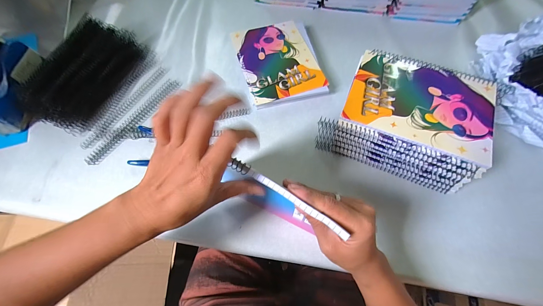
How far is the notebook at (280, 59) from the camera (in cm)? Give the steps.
Endpoints: (242, 71), (314, 54)
True size: about 15.2 cm
Apparent size = sqrt((314 - 242)^2 + (71 - 54)^2) = 74 px
Focal length: about 230 px
Depth = focal length * true size / apparent size = 230 * 15.2 / 74 = 47.2 cm
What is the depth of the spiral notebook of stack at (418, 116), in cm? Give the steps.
Endpoints: (353, 79), (493, 128)
True size: about 21.8 cm
Apparent size = sqrt((493 - 353)^2 + (128 - 79)^2) = 148 px
Depth = focal length * true size / apparent size = 230 * 21.8 / 148 = 33.9 cm
